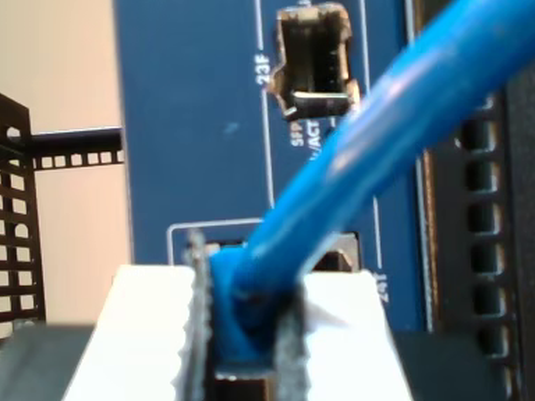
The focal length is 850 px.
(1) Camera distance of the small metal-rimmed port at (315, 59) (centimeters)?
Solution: Estimated at 13 centimeters.
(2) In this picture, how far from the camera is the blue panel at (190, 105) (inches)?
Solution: 5 inches, roughly.
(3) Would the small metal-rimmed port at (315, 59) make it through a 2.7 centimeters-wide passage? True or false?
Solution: True.
